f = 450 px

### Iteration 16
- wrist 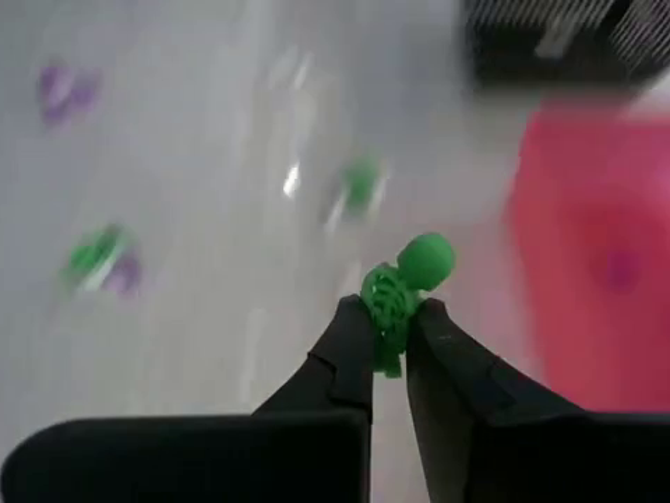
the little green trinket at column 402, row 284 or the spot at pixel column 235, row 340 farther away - the spot at pixel column 235, row 340

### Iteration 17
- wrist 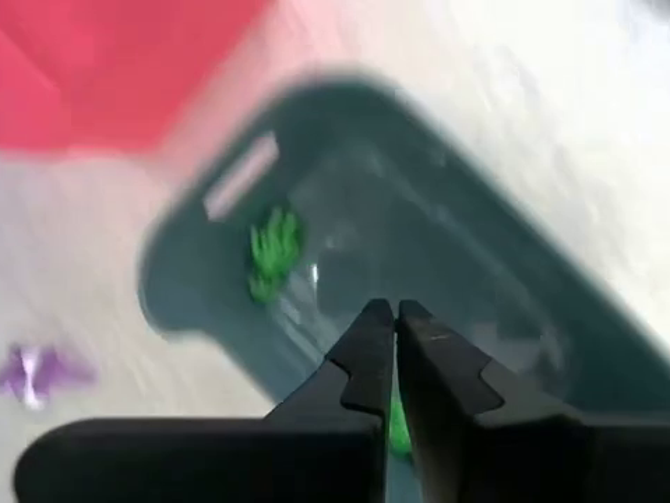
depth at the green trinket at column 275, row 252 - 18.5 centimetres
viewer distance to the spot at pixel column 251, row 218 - 18.0 centimetres
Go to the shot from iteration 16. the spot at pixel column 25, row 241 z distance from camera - 29.0 centimetres
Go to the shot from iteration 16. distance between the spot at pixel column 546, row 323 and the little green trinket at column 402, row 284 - 17.5 centimetres
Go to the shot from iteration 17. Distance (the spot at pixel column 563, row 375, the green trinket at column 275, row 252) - 12.1 centimetres
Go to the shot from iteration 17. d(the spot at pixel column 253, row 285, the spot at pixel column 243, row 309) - 1.0 centimetres
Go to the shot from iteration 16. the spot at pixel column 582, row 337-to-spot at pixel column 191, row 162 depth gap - 7.4 centimetres
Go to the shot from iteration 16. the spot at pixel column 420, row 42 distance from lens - 36.1 centimetres
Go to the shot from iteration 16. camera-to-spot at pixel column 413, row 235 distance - 27.6 centimetres
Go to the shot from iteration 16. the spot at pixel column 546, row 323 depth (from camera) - 24.2 centimetres
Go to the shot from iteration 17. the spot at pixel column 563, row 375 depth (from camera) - 16.8 centimetres
